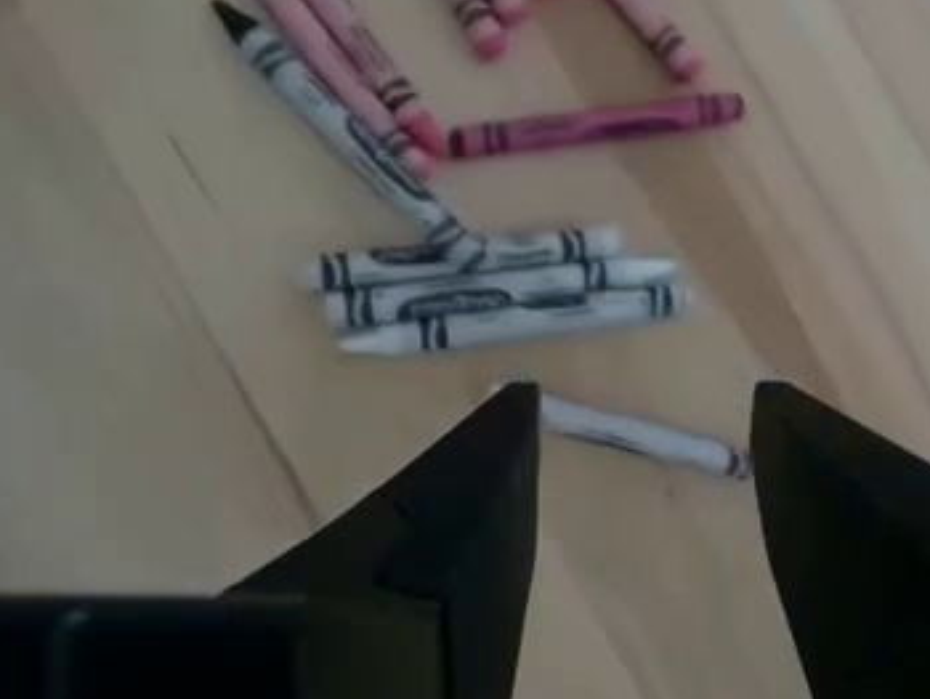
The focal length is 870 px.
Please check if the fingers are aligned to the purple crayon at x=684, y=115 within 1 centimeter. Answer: no
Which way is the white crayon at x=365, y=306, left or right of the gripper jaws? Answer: I'm going with left.
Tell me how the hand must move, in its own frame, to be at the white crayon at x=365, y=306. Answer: Shift 0.061 m left, 0.030 m down and 0.097 m forward.
